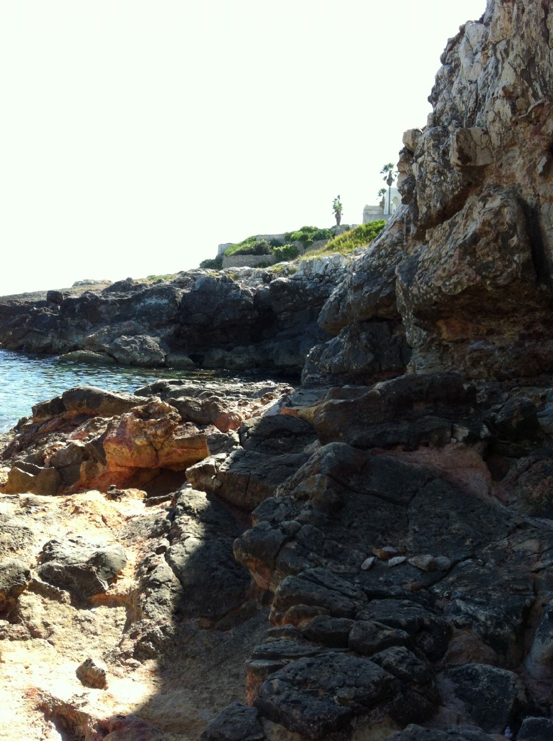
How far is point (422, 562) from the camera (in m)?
5.16
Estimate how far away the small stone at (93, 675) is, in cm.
507.4
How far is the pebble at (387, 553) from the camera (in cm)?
541.4
